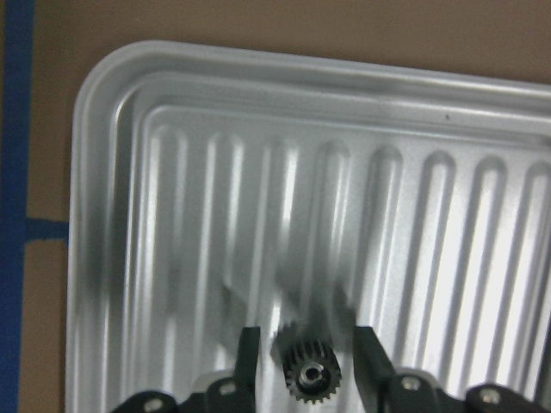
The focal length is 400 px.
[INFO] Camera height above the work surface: 15cm
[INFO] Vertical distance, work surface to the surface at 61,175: 0cm
